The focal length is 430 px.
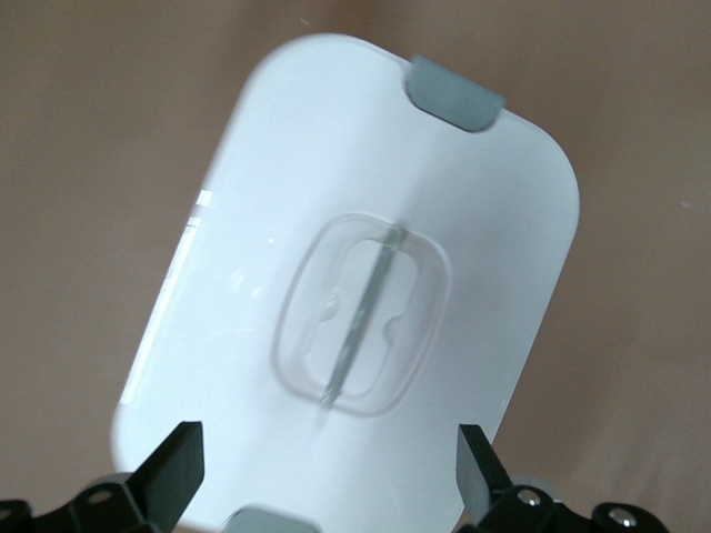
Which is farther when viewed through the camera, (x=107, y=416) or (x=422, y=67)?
(x=107, y=416)

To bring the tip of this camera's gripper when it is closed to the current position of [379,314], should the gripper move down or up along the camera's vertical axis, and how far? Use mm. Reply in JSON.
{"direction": "up", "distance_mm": 33}

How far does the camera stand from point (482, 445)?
132 mm

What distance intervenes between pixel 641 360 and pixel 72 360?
595mm

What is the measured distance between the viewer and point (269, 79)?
25.7cm

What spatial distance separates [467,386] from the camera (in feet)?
0.972

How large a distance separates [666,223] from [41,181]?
63.7cm

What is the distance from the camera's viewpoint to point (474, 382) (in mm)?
297

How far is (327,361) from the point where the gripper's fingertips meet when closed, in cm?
12.2

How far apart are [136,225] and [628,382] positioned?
0.547 meters

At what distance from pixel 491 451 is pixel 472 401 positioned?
177mm

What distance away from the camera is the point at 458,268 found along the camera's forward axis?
29.0 cm

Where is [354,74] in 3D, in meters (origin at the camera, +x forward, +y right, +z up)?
(0.264, -0.002, 0.121)

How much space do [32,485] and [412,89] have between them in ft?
1.585

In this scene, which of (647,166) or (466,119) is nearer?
(466,119)

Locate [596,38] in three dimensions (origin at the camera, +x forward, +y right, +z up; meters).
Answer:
(0.449, 0.250, 0.245)

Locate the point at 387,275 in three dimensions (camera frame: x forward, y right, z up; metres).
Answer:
(0.288, 0.019, -0.003)

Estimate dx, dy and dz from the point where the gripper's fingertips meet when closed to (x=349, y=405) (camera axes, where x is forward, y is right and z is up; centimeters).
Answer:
(12.5, 0.4, -2.8)

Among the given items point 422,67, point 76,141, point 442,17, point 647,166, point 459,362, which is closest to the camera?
point 422,67

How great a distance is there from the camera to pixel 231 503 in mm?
278

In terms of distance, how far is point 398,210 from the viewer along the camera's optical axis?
28.2 centimetres

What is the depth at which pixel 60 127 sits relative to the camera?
384 millimetres

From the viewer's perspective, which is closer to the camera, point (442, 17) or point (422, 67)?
point (422, 67)

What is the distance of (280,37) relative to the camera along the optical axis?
40.4 cm

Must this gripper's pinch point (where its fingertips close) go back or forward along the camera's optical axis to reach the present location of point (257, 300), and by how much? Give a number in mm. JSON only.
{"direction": "forward", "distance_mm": 108}

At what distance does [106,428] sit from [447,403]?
12.91 inches

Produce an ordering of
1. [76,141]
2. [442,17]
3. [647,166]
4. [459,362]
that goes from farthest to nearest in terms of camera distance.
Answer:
1. [647,166]
2. [442,17]
3. [76,141]
4. [459,362]
